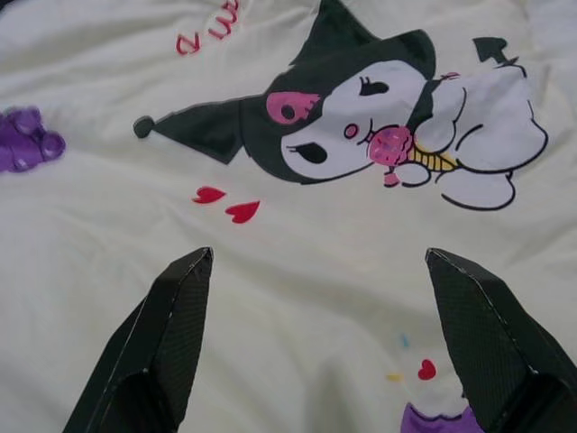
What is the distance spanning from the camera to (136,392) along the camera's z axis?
66 millimetres

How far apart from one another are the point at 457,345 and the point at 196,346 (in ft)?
0.21

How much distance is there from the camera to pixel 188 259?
0.10 meters

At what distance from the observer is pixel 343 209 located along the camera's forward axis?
22.3 centimetres

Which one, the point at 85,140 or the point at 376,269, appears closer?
the point at 376,269

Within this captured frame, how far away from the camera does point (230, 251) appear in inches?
8.74

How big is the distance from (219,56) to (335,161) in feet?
0.56

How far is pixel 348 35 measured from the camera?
0.987 feet

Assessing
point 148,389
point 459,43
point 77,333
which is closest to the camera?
point 148,389

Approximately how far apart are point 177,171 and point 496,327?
237 mm

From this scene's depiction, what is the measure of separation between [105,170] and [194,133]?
0.240 ft

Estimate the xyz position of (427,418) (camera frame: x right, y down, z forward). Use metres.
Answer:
(0.058, 0.088, 0.156)

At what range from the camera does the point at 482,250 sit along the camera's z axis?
19.1 cm

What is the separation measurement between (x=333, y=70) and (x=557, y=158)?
6.27 inches

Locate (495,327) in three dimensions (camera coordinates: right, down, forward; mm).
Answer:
(42, 24, 76)

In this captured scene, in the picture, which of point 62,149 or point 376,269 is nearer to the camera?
point 376,269

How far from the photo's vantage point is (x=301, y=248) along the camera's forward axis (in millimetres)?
215

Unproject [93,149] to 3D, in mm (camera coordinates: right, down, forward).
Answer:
(-160, -49, 296)

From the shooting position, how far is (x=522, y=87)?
227 millimetres

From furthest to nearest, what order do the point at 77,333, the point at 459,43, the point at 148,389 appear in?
the point at 459,43
the point at 77,333
the point at 148,389

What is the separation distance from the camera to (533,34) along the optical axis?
0.26 metres

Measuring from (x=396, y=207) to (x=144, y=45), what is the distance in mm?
295

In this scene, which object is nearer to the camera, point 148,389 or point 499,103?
point 148,389
